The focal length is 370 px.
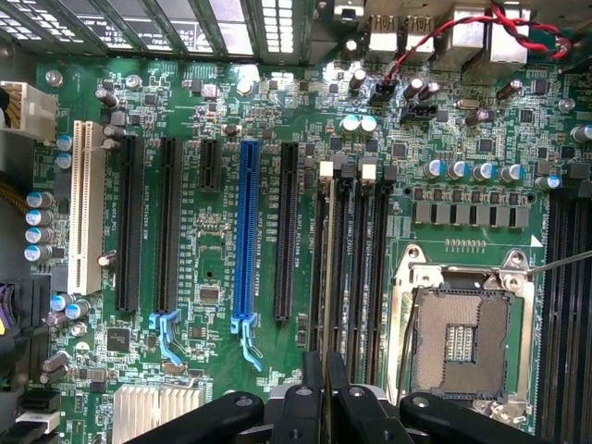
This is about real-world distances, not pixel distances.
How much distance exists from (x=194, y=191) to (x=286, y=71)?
8.0 centimetres

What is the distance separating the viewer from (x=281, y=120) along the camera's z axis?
19.3 cm

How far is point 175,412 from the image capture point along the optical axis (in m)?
0.189

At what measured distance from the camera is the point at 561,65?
0.630 feet

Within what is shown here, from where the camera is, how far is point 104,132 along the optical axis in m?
0.182

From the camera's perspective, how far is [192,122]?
193mm

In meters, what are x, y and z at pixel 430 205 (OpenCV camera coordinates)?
(0.071, -0.011, 0.189)

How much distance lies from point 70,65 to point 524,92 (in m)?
0.242

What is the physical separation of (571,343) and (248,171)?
0.639 feet

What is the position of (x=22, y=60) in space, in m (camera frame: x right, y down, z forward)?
(-0.141, -0.086, 0.186)

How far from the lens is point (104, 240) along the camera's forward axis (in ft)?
0.629

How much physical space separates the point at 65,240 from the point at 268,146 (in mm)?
120

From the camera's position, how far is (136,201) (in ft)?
0.622

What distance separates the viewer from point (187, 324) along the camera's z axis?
19.4cm

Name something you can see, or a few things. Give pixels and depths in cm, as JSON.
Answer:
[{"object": "CPU socket", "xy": [462, 337], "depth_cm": 19.4}, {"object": "ram", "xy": [326, 260], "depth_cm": 18.7}]
